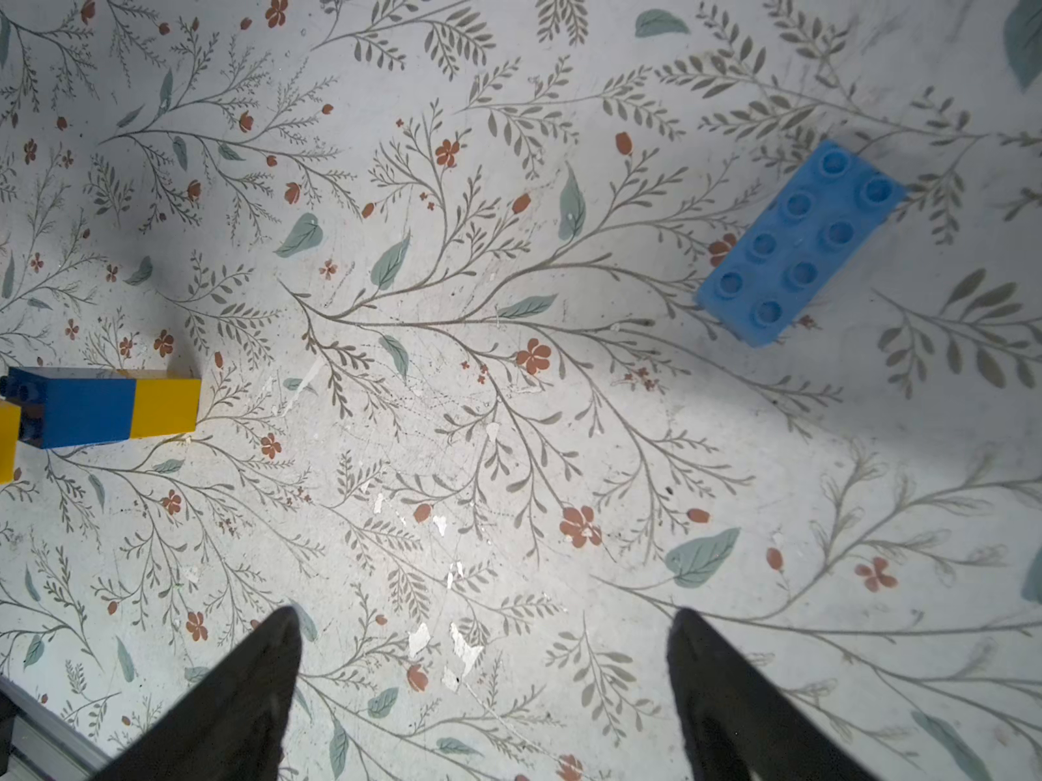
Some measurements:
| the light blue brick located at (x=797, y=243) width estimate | 1.3 in |
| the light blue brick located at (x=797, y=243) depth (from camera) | 6.2 in |
